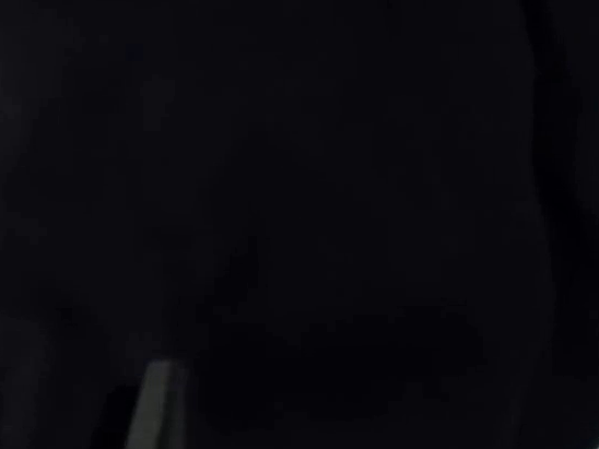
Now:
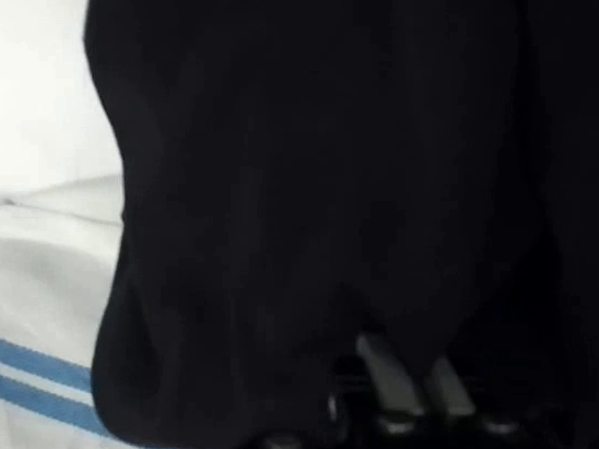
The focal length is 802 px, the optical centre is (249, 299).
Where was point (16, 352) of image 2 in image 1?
out of view
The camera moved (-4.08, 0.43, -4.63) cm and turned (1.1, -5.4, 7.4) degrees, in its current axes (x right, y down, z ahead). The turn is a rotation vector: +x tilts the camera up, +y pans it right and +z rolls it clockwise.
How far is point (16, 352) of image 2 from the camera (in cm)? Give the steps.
Match in image 1: out of view, so can't triangulate
Estimated depth ≈ 33.1 cm
